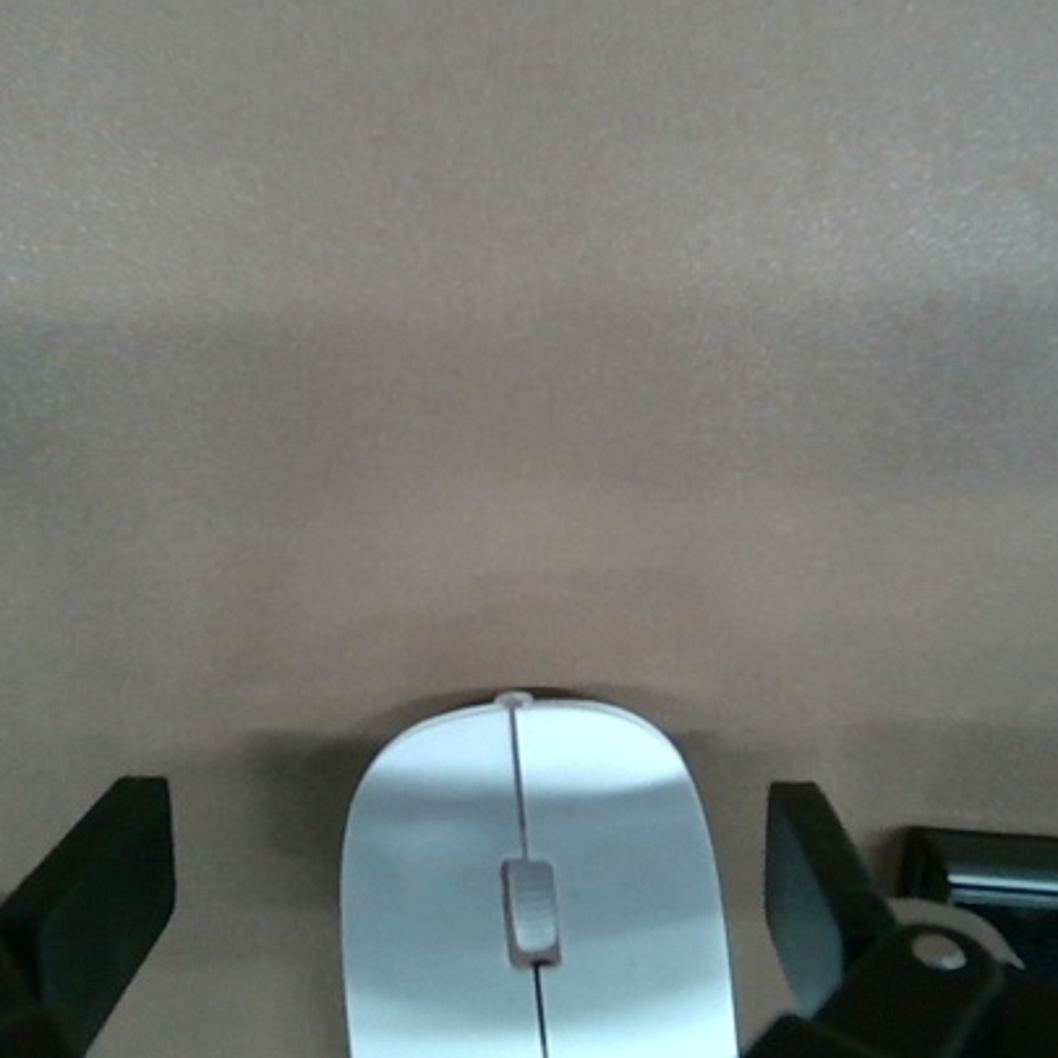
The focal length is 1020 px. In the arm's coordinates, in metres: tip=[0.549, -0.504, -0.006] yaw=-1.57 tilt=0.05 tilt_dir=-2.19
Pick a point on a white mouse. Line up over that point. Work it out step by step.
White mouse: at (526, 905)
Spot straight below the gripper: (469, 840)
Error right in the picture ≈ 0.008 m
Error up in the picture ≈ 0.001 m
Picture right, in the arm's axes = (cos(yaw), sin(yaw)) = (cos(-1.57), sin(-1.57)) = (0.001, -1.000)
Picture up, in the arm's axes = (-sin(yaw), cos(yaw)) = (1.000, 0.001)
Move = error right × picture right + error up × picture up = 0.008 × (0.001, -1.000) + 0.001 × (1.000, 0.001) = (0.001, -0.008) m
Goal = tip + move = (0.549, -0.504) + (0.001, -0.008) = (0.550, -0.512) m
Length of the move = √(0.001² + (-0.008)²) = 0.008 m
Already lined up (within 0.02 m)? 0.008 < 0.02, so yes
